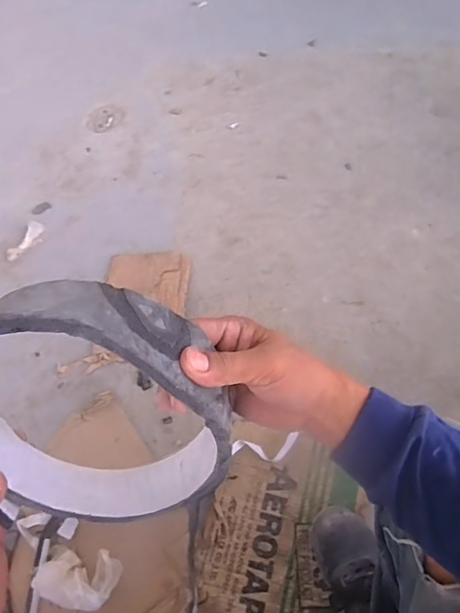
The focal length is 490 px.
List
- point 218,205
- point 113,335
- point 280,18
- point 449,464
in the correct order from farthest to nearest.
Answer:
point 280,18 > point 218,205 > point 449,464 > point 113,335

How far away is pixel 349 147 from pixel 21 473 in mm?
1103

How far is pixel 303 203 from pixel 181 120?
1.435 ft

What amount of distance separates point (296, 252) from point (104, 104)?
28.87 inches

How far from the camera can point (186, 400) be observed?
0.34 meters

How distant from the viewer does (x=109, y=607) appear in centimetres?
77.8

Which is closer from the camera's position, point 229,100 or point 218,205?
point 218,205

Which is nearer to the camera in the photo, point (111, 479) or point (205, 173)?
point (111, 479)

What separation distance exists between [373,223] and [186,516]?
742 millimetres

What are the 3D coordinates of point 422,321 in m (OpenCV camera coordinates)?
(0.396, 0.032, 0.999)

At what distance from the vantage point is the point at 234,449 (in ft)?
2.93

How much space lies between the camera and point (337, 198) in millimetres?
1165

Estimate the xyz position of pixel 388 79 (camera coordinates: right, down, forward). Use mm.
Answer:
(428, -608, 1355)

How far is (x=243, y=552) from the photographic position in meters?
0.80

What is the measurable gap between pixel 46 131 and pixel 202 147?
1.448ft

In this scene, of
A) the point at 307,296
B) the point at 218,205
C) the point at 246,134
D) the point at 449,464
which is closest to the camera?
the point at 449,464

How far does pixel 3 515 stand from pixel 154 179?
98.7cm

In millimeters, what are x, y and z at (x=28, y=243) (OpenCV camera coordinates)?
(-470, -144, 1169)

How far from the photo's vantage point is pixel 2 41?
1588 mm

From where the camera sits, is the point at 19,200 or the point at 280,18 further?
the point at 280,18

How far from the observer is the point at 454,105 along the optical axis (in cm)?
127.8

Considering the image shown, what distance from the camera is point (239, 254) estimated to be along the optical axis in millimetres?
1114

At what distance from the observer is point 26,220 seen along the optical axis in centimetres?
121.2
